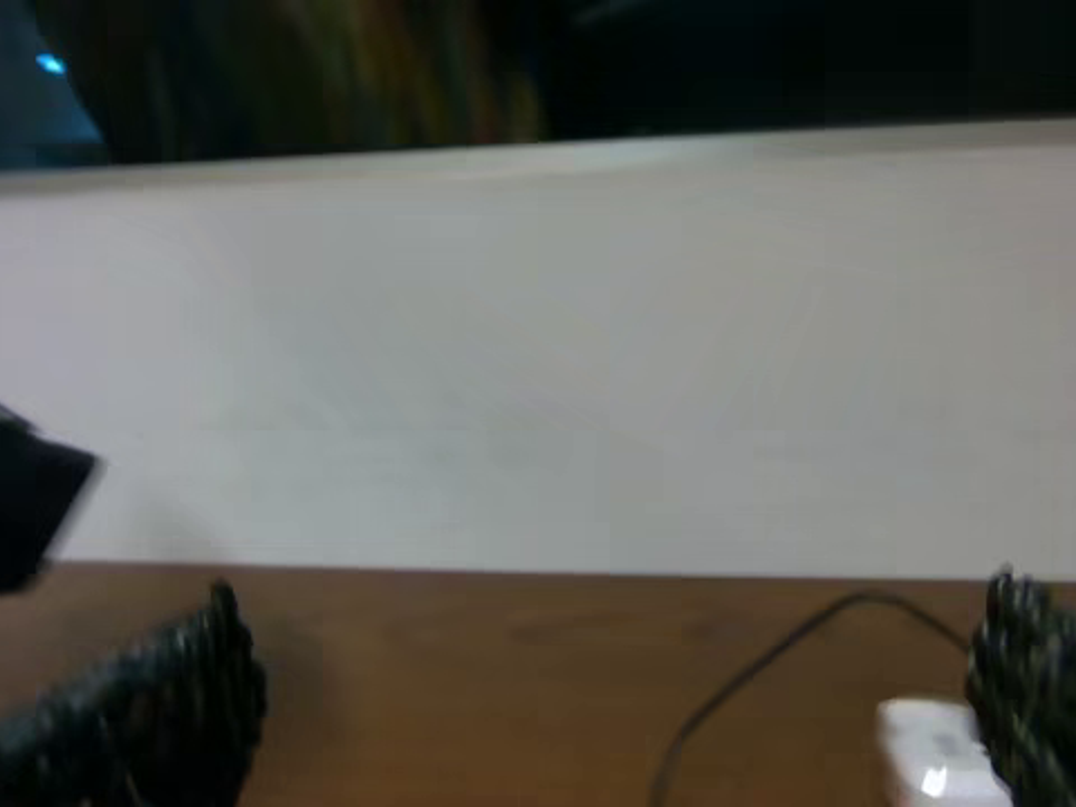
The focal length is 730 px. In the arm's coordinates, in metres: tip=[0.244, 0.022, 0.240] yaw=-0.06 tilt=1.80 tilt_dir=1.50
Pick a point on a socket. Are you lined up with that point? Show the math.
Socket: at (935, 761)
Going straight down, the gripper lands: below the picture
Offset right in the picture ≈ 0.144 m
Offset up in the picture ≈ 0.218 m
Picture right, in the arm's axes = (cos(yaw), sin(yaw)) = (cos(-0.06), sin(-0.06)) = (0.998, -0.060)
Picture up, in the arm's axes = (-sin(yaw), cos(yaw)) = (0.060, 0.998)
Move = offset right * picture right + offset up * picture up = 0.144 * (0.998, -0.060) + 0.218 * (0.060, 0.998) = (0.157, 0.209) m
New position = tip + move = (0.244, 0.022) + (0.157, 0.209) = (0.401, 0.231) m
Distance to move = sqrt(0.157^2 + 0.209^2) = 0.261 m
Lined up (within 0.02 m)? 0.261 >= 0.02, so no
